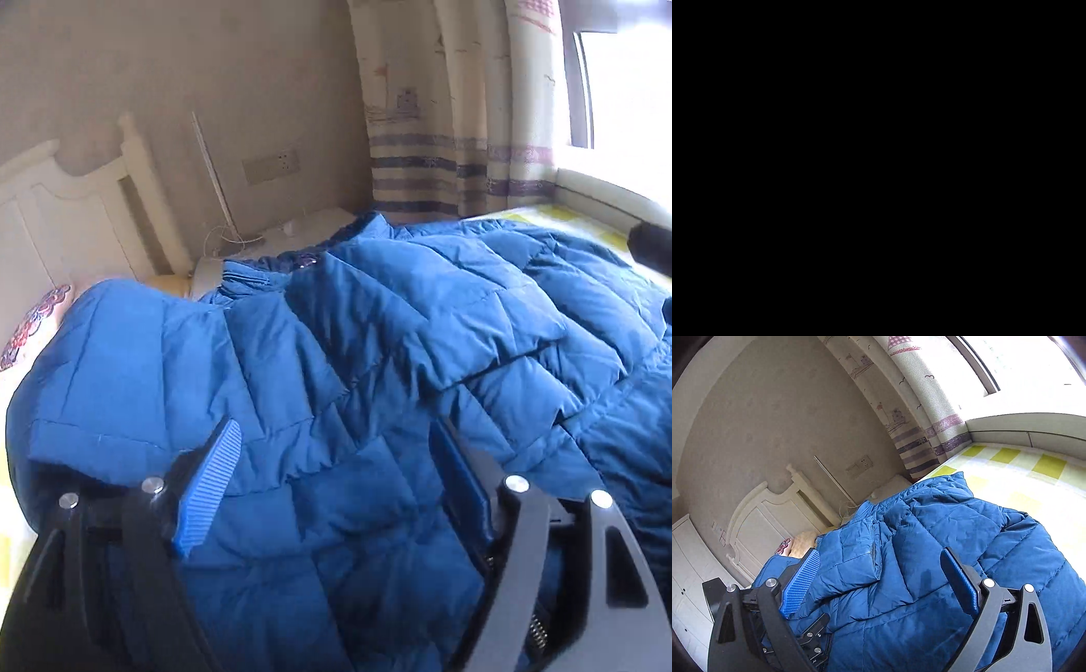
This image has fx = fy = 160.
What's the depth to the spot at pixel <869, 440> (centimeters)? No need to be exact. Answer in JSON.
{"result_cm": 101}
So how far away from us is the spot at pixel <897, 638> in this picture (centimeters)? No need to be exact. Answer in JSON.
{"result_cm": 10}
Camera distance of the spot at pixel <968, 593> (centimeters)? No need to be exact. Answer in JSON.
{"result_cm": 6}
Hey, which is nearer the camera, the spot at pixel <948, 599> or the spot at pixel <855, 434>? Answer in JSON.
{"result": "spot at pixel <948, 599>"}
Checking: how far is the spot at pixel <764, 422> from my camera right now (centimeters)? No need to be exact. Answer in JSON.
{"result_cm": 85}
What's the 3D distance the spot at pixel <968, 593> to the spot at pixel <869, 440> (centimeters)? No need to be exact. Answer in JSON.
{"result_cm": 107}
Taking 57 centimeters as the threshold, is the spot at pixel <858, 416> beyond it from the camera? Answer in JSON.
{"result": true}
